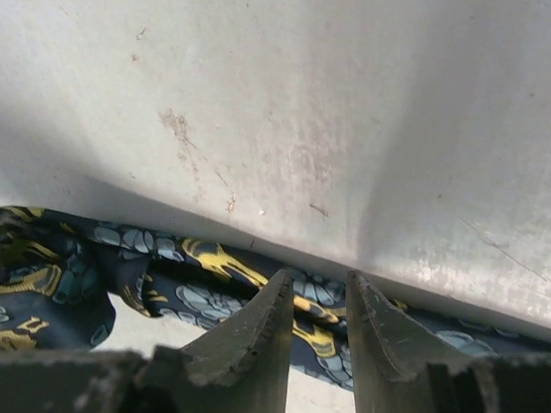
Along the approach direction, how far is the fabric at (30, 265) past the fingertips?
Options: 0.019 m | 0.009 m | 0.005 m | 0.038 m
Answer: 0.019 m
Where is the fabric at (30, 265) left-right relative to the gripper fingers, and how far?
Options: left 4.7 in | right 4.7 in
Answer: left 4.7 in
